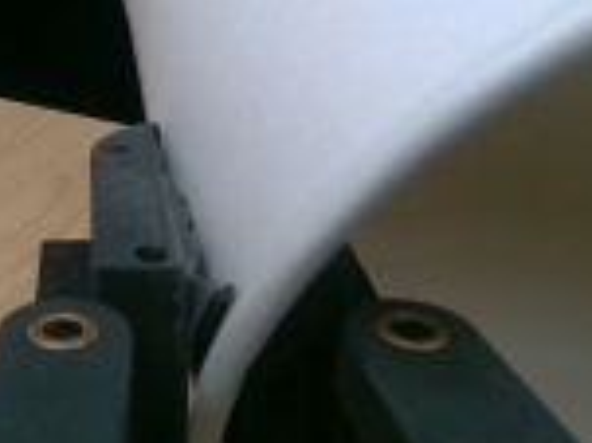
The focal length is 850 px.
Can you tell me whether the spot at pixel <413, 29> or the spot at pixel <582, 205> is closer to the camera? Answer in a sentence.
Looking at the spot at pixel <413, 29> and the spot at pixel <582, 205>, the camera sits closer to the spot at pixel <413, 29>.
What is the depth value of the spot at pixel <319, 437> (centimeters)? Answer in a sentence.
The range from the camera to the spot at pixel <319, 437> is 8.6cm.
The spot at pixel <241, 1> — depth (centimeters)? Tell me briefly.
The spot at pixel <241, 1> is at a depth of 10.4cm.
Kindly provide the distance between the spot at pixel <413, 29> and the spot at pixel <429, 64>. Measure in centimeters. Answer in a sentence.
The actual distance between the spot at pixel <413, 29> and the spot at pixel <429, 64> is close to 0.6cm.
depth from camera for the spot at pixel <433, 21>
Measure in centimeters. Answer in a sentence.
The distance between the lens and the spot at pixel <433, 21> is 7.7cm.
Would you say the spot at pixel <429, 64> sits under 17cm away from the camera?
Yes.
